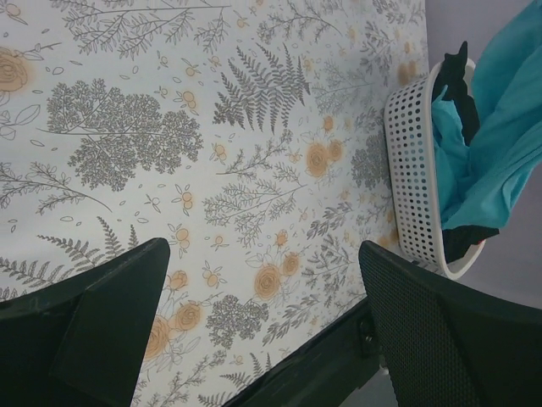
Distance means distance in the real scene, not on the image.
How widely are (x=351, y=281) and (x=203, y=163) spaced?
12.14 inches

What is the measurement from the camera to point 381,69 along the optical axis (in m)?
0.538

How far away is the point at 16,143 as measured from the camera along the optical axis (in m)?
0.233

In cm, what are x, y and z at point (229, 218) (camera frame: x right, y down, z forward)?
(-3.8, 1.2, 35.5)

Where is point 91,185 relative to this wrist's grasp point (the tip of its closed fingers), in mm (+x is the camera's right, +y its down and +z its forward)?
(-138, -35, 117)

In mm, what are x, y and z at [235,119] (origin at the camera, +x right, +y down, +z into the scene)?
(-31, -92, 354)

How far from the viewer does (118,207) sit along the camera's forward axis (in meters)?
0.280

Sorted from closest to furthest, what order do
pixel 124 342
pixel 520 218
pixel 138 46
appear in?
1. pixel 124 342
2. pixel 138 46
3. pixel 520 218

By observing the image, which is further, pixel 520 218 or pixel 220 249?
pixel 520 218

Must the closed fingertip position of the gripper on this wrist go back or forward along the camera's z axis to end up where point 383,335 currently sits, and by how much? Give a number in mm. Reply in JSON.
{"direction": "back", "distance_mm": 32}

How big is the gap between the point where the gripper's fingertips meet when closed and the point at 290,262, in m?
0.277

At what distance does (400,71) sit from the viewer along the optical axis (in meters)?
0.578

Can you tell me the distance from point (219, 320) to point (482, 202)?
1.223 ft

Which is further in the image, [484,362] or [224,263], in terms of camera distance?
[224,263]

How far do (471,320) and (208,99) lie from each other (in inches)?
12.26

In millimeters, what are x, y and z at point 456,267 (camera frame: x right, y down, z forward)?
(341, 108, 583)

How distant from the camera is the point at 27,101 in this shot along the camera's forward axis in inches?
9.28

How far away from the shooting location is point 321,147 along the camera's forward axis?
448 mm

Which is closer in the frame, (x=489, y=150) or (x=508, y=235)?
(x=489, y=150)

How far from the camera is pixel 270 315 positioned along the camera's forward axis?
1.319 feet

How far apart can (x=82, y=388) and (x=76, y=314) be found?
0.020m

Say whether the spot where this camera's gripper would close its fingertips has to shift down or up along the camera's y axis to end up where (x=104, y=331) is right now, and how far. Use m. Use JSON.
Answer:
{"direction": "down", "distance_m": 0.017}

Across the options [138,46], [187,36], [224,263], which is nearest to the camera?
[138,46]

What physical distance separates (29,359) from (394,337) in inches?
3.90

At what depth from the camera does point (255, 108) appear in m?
0.371

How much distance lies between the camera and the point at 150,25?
0.954 feet

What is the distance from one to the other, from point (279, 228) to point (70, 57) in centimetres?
26.6
